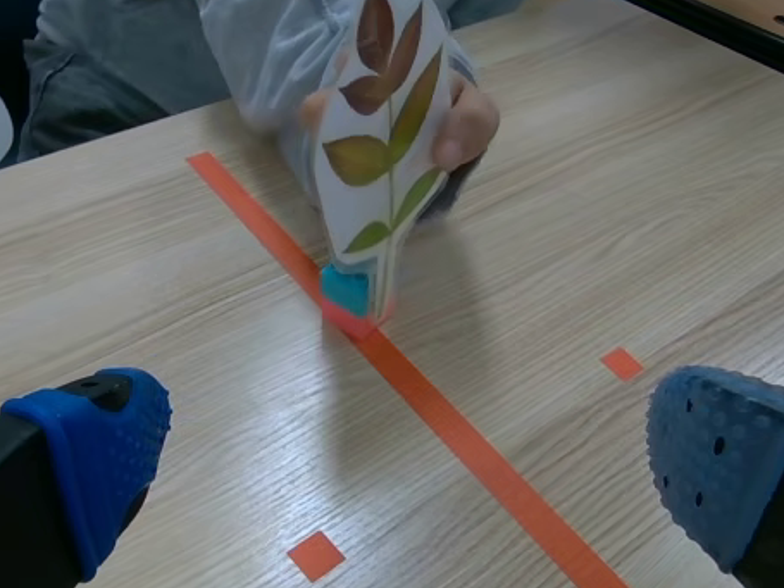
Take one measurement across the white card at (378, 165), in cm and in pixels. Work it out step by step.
Physical size ≈ 12.0 cm
Edge pixels: (345, 270), (431, 0)
Apparent size = √((431 − 345)² + (270 − 0)²) = 283 px
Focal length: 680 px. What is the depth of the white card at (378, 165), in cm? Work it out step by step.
Distance = focal length × physical size ÷ apparent size = 680 × 12.0 ÷ 283 = 28.8 cm
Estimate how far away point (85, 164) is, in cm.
51.7
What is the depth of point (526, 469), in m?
0.354
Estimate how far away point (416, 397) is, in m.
0.383
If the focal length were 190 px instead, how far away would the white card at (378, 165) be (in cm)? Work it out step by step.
Distance = focal length × physical size ÷ apparent size = 190 × 12.0 ÷ 283 = 8.1 cm
